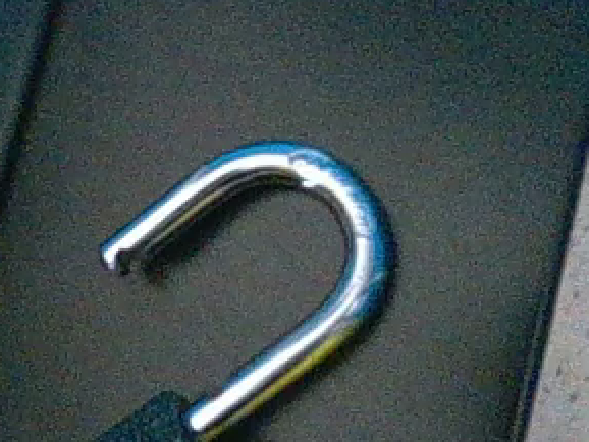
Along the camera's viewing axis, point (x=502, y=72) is 0.093 m out.
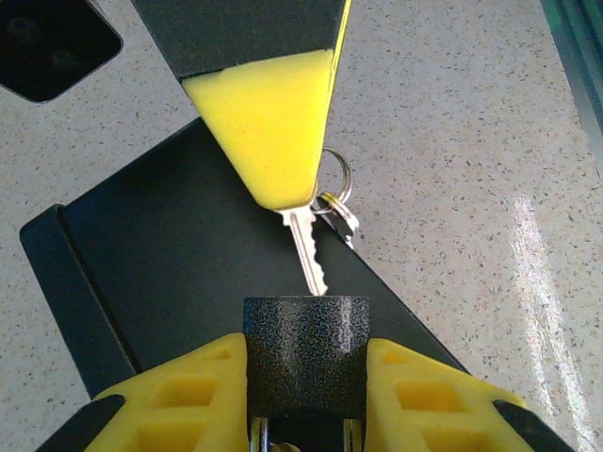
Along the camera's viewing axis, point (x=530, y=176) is 0.296 m out.
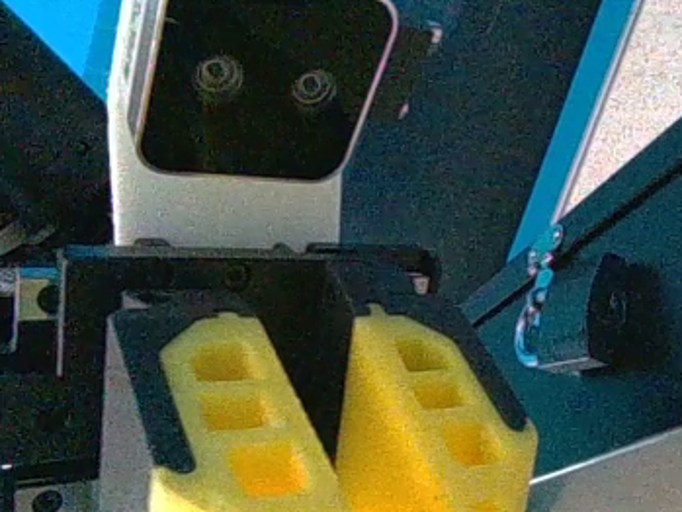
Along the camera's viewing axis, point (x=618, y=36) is 0.632 m out.
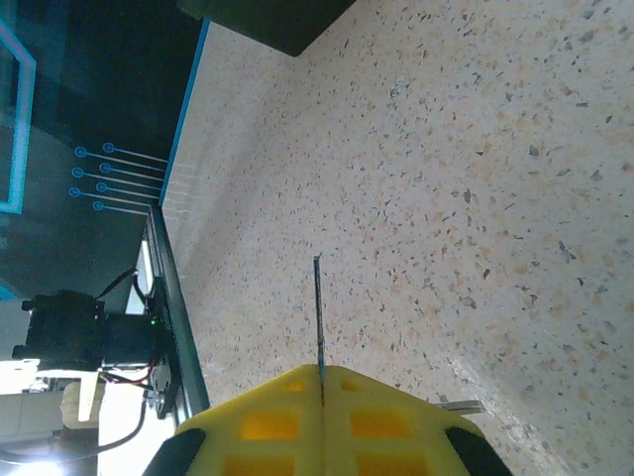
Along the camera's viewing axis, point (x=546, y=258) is 0.116 m out.
